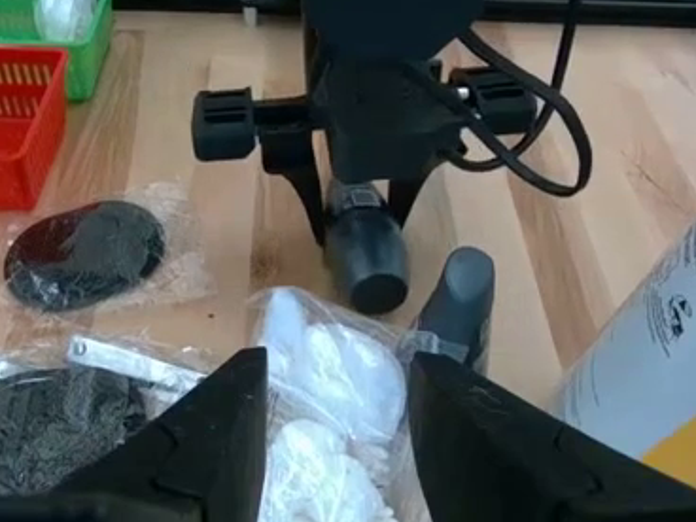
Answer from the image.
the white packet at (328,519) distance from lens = 0.253m.
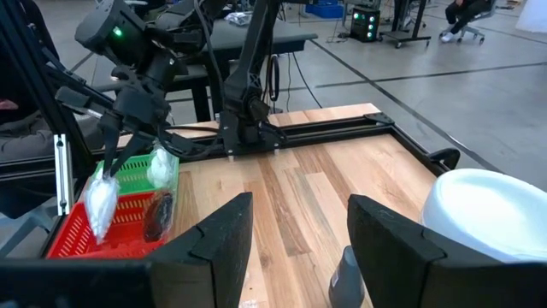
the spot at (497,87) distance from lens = 3.294m.
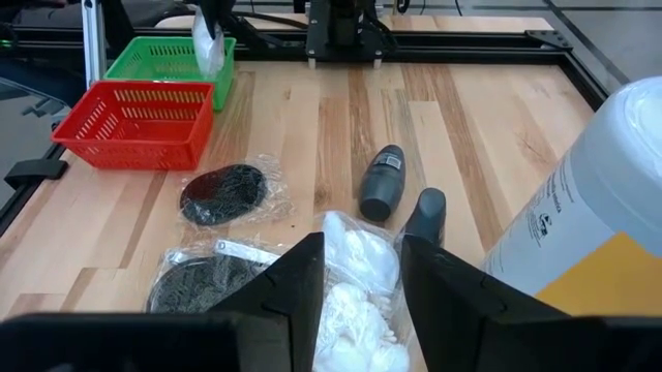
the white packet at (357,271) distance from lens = 0.273m.
